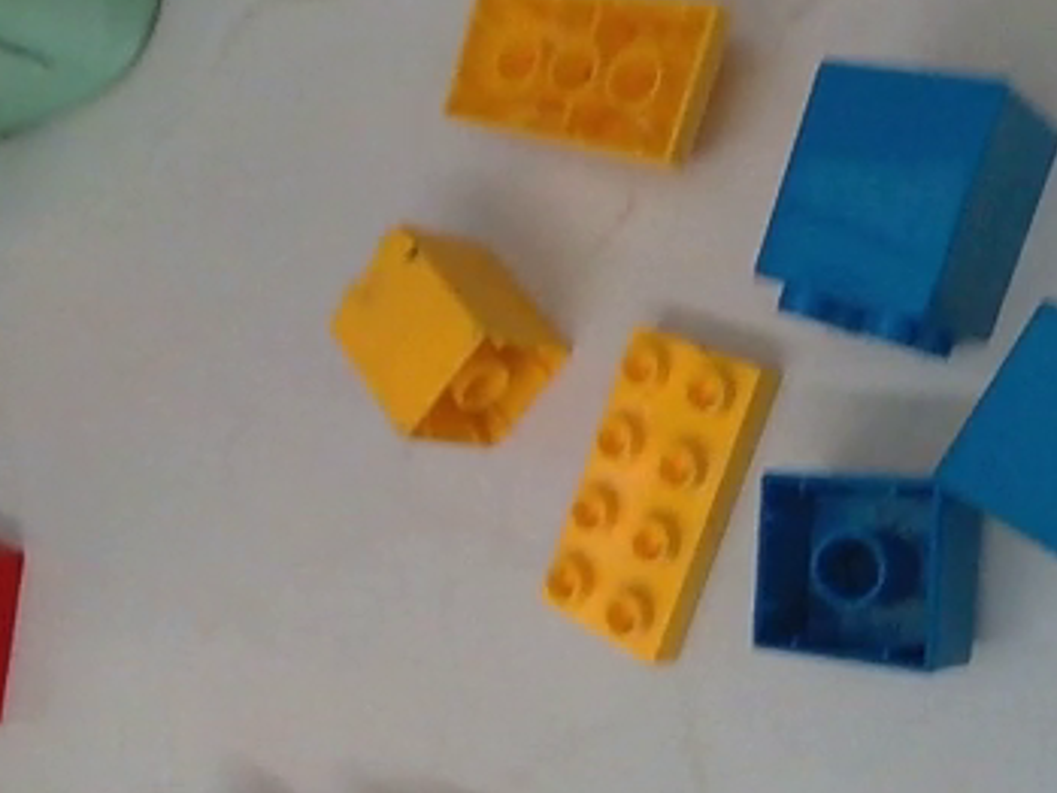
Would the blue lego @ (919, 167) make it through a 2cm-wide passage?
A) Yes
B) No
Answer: B)
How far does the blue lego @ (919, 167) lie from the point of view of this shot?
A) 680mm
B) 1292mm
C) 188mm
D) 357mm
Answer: C)
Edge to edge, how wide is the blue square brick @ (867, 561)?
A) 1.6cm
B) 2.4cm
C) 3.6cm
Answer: C)
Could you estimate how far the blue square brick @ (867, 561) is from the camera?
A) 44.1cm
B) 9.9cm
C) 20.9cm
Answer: C)
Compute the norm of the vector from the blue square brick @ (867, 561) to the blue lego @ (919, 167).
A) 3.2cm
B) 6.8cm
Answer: B)
